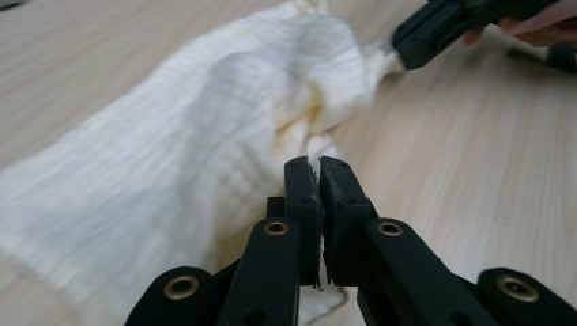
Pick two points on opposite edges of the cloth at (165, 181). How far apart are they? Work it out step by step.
Actual span ≈ 20.6 cm
Edge pixels: (30, 275), (360, 48)
Span in pixels = √((360 - 30)² + (275 - 48)²) = 401 px
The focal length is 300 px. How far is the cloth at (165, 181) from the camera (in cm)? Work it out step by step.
Depth = focal length × actual span / span in pixels = 300 × 20.6 / 401 = 15.4 cm
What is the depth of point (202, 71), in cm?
21.7
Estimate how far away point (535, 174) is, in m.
0.18
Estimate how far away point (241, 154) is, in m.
0.13
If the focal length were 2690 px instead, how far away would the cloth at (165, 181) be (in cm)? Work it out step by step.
Depth = focal length × actual span / span in pixels = 2690 × 20.6 / 401 = 138.2 cm
